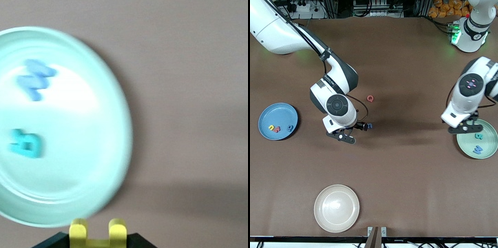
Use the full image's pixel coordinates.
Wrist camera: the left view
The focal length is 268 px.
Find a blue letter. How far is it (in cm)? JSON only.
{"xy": [34, 79], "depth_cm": 27.0}
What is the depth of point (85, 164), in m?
0.27
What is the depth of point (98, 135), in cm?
26.3
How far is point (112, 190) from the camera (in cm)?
25.5
